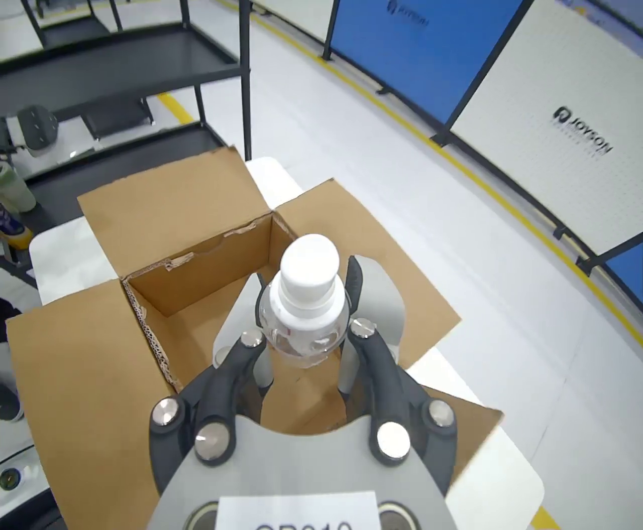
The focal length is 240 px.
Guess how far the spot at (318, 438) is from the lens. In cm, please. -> 6.0 cm.
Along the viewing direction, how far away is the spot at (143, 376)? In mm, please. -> 251 mm.
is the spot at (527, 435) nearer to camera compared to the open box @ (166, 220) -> No.
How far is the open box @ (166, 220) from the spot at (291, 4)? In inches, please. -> 129.7 in.
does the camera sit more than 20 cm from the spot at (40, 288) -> Yes.
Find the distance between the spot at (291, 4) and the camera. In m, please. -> 2.304 m.
